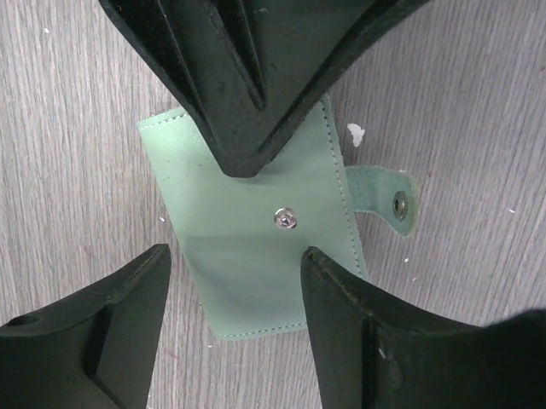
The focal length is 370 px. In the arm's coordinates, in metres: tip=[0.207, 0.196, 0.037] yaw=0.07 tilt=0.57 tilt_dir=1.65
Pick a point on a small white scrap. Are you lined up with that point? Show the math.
Small white scrap: at (357, 131)
Going straight down, the gripper lands at: (233, 250)
Offset right in the image ≈ 0.052 m
Offset up in the image ≈ 0.046 m
Image right, in the arm's axes = (cos(yaw), sin(yaw)) = (cos(0.07), sin(0.07)) = (0.998, 0.070)
Image up, in the arm's axes = (-sin(yaw), cos(yaw)) = (-0.070, 0.998)
Move = offset right × image right + offset up × image up = 0.052 × (0.998, 0.070) + 0.046 × (-0.070, 0.998) = (0.049, 0.050) m
Target = tip + move = (0.207, 0.196) + (0.049, 0.050) = (0.256, 0.246) m
Length of the move = √(0.049² + 0.050²) = 0.070 m
Lined up (within 0.02 m)? 0.070 ≥ 0.02, so no
